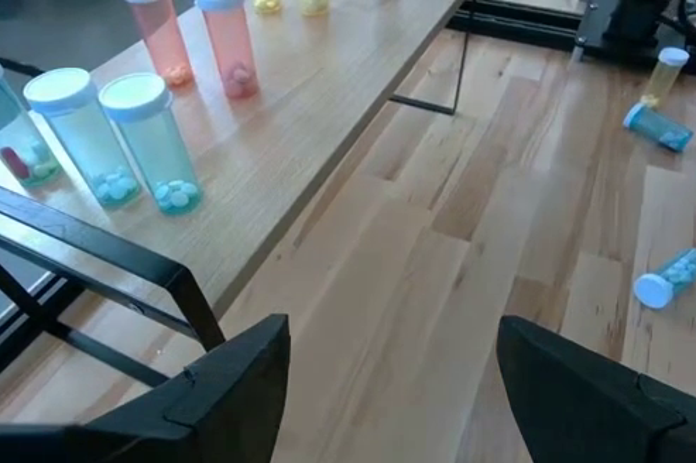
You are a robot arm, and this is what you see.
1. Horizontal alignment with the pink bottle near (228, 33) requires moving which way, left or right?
left
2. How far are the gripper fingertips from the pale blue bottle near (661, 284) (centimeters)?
31.2 cm
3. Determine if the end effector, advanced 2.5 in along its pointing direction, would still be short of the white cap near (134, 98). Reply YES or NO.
YES
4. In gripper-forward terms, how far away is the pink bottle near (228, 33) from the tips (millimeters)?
185 mm
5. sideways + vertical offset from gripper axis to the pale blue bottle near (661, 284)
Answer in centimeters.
21.2 cm right, 7.9 cm down
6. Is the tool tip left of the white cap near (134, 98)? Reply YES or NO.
NO
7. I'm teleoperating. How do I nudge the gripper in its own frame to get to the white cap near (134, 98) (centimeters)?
10.6 cm left, 5.3 cm up, 10.6 cm forward
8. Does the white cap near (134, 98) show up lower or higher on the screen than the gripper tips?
higher
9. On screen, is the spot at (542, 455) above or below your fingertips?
below
